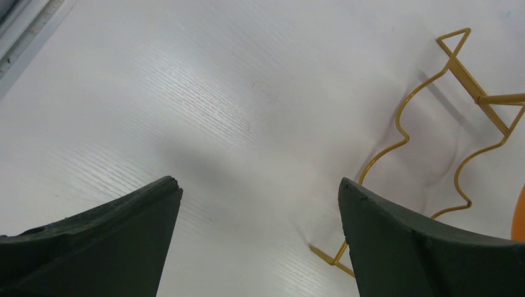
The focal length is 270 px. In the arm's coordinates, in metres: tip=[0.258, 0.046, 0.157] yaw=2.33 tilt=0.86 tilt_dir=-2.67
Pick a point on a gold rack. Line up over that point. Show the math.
Gold rack: at (512, 101)
Spot straight below the gripper: (219, 157)
Offset right in the picture ~ 0.346 m
Offset up in the picture ~ 0.067 m
Picture right, in the arm's axes = (cos(yaw), sin(yaw)) = (cos(2.33), sin(2.33)) = (-0.688, 0.725)
Picture up, in the arm's axes = (-sin(yaw), cos(yaw)) = (-0.725, -0.688)
Move = offset right * picture right + offset up * picture up = 0.346 * (-0.688, 0.725) + 0.067 * (-0.725, -0.688) = (-0.287, 0.205) m
Target = tip + move = (0.258, 0.046) + (-0.287, 0.205) = (-0.029, 0.251) m
Length of the move = sqrt((-0.287)**2 + 0.205**2) = 0.353 m
Already lined up (within 0.02 m)? 0.353 >= 0.02, so no
